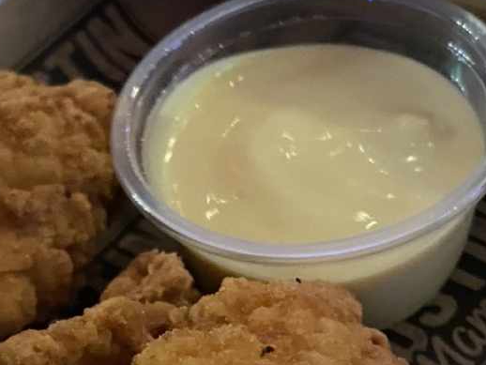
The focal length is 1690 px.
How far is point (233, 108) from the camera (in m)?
0.330
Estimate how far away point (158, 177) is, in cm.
31.9
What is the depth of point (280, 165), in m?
0.315
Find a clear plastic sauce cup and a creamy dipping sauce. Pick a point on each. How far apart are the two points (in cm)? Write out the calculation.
Clear plastic sauce cup: at (342, 20), depth ≈ 34.2 cm
Creamy dipping sauce: at (320, 166), depth ≈ 31.4 cm
Difference in the image plane ≈ 3.1 cm
Depth difference = 34.2 - 31.4 = 2.8 cm
Distance = √(difference in the image plane² + depth difference²) = √(3.1² + 2.8²) = 4.2 cm
